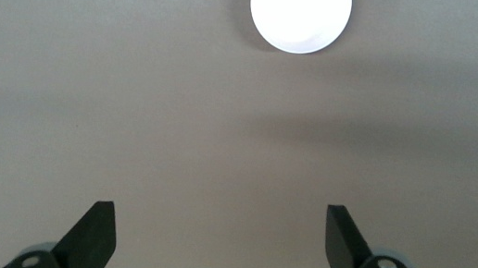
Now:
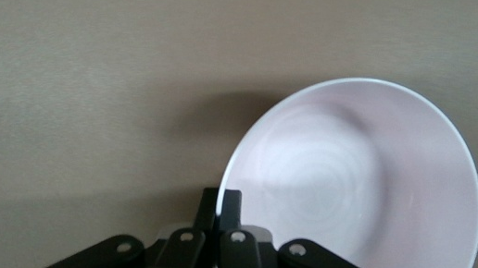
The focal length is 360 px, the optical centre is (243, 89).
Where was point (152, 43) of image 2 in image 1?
out of view
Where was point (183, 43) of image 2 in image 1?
out of view
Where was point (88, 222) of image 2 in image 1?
[215, 10]
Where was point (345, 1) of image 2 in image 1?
out of view
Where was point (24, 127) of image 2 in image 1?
out of view
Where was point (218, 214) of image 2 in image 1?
on the gripper
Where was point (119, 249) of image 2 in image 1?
on the gripper
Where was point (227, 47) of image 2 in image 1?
out of view
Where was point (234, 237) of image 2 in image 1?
on the gripper
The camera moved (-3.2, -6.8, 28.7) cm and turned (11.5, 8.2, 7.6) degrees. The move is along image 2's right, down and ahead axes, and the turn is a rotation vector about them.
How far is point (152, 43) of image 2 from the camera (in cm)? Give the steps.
Same point in image 1: out of view, so can't triangulate
Estimated depth ≈ 18.9 cm
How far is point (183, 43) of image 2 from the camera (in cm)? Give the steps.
Same point in image 1: out of view, so can't triangulate
Estimated depth ≈ 19.1 cm
